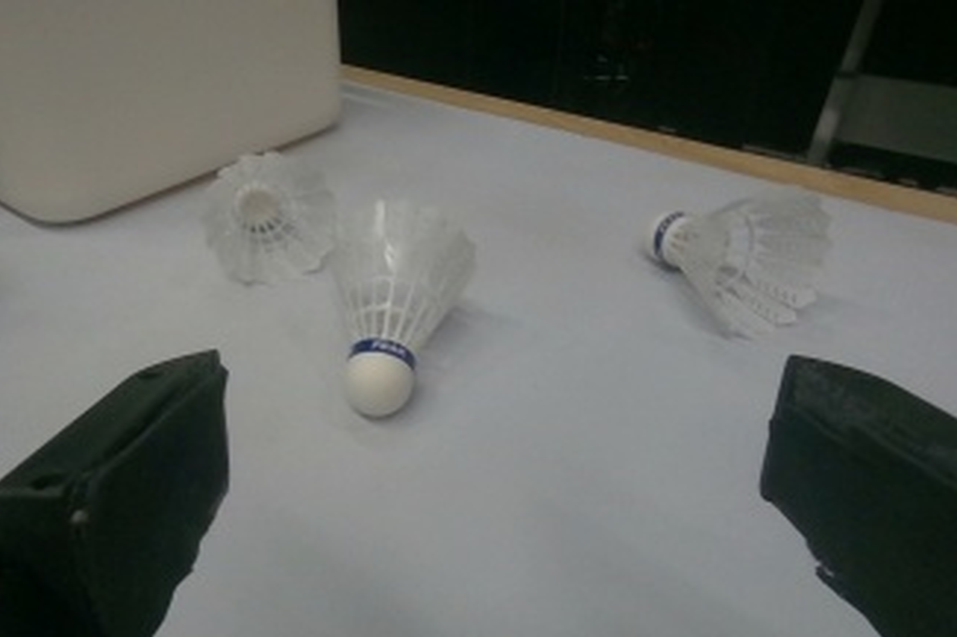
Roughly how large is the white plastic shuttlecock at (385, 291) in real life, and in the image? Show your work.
Real span: about 7.2 cm
Opposite edges: (346, 369), (428, 210)
Apparent span = sqrt((428 - 346)^2 + (369 - 210)^2) = 179 px
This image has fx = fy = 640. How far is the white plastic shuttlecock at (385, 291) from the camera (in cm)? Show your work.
Depth = focal length * real span / apparent span = 640 * 7.2 / 179 = 25.7 cm
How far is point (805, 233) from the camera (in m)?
0.27
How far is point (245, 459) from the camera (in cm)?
22.9
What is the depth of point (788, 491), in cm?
8.6
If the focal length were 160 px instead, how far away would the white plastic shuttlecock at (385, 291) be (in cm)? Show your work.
Depth = focal length * real span / apparent span = 160 * 7.2 / 179 = 6.4 cm
